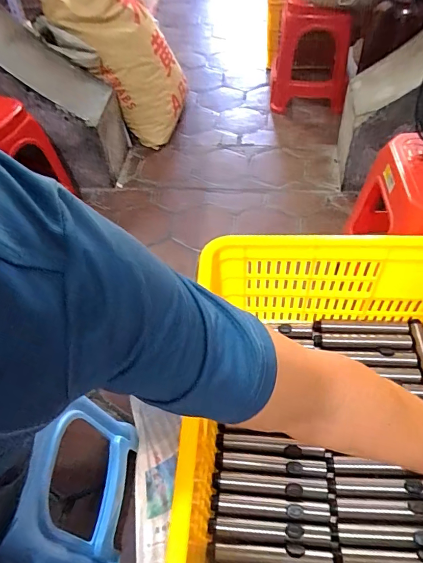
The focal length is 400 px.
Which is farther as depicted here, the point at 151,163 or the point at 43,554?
the point at 151,163

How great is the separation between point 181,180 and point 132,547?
1.220 metres

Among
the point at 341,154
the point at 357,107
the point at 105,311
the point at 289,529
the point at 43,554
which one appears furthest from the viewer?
the point at 341,154

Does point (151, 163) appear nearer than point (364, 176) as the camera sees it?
No

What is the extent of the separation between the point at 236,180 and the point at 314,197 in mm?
314

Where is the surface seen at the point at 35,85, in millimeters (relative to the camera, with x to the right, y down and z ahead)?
(-582, -651, 1341)

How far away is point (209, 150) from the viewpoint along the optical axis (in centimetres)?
173.6

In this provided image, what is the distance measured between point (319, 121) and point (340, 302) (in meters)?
1.424

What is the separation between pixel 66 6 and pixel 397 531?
5.609ft

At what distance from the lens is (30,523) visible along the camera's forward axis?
601 millimetres

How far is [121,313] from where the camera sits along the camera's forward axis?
0.703 feet

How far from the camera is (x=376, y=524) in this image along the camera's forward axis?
1.621 ft

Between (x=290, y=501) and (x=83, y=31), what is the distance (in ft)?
5.340

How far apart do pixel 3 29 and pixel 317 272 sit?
1.313m

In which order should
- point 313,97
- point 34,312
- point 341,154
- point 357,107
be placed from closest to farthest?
point 34,312, point 357,107, point 341,154, point 313,97

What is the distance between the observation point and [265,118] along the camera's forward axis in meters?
1.876

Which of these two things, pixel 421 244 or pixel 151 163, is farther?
pixel 151 163

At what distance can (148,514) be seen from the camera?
855mm

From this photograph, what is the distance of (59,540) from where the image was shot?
2.125 feet

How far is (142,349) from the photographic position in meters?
0.233

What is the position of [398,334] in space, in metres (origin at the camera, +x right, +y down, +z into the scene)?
(0.302, 0.087, 0.647)

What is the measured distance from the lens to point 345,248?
550 mm

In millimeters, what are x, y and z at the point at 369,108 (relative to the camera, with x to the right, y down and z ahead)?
(501, -551, 1282)
